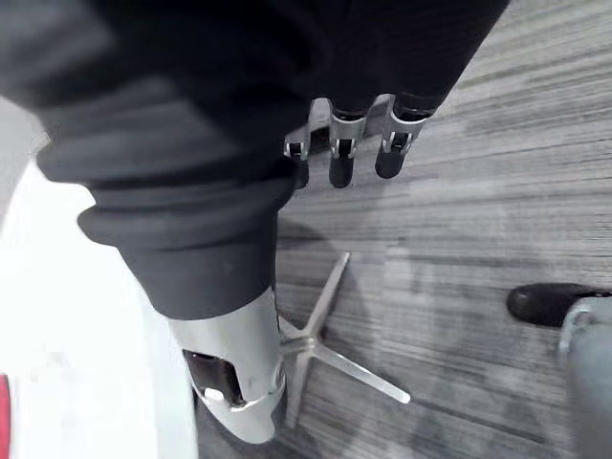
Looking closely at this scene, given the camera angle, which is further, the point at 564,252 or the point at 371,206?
the point at 371,206

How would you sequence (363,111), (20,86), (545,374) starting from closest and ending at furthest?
(20,86) < (363,111) < (545,374)

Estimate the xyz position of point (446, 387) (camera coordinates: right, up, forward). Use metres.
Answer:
(0.289, -0.288, 0.566)

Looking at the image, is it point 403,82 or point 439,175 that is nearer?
point 403,82

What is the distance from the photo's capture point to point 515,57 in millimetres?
597

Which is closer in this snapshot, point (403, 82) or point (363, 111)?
point (403, 82)

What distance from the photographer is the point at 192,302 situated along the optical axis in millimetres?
67

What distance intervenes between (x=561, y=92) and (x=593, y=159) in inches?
5.86

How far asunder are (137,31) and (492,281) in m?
0.65

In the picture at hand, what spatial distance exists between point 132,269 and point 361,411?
72.8cm

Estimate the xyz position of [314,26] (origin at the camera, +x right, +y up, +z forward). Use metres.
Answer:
(0.002, 0.035, 0.046)

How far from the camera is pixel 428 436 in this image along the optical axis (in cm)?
57.0

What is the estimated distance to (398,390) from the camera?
61.2 centimetres

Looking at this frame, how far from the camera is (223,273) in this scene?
6.4 cm

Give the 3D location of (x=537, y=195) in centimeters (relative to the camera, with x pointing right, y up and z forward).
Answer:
(44.0, 8.3, 53.0)

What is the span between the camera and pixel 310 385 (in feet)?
2.46

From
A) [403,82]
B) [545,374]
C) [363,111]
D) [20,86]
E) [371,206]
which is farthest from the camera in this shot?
[371,206]

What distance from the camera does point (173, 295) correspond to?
6.6 cm

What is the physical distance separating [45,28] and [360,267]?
0.71m

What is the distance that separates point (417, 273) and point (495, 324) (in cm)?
16.6

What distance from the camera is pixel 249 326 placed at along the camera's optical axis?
76 mm

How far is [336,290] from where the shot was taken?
2.450 ft

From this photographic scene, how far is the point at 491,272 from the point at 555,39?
48.3cm
